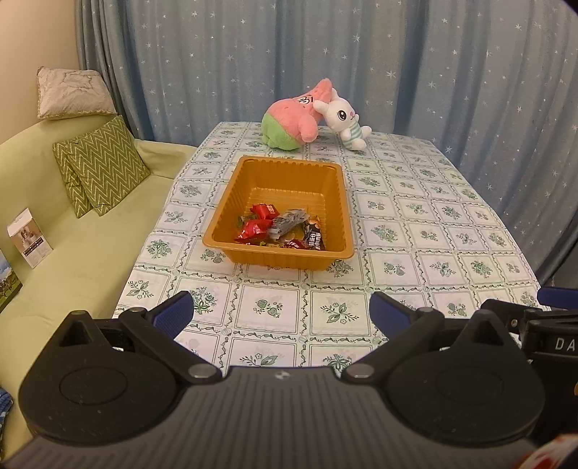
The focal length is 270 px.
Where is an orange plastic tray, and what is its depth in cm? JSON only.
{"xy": [282, 172], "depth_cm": 56.1}
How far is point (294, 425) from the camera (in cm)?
4.3
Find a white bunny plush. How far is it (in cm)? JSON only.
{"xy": [345, 121], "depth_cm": 67.9}
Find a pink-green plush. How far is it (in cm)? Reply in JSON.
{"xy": [294, 122], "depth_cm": 65.0}
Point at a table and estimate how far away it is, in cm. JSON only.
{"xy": [415, 223], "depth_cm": 50.9}
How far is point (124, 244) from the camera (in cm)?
89.2
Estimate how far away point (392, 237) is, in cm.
47.8
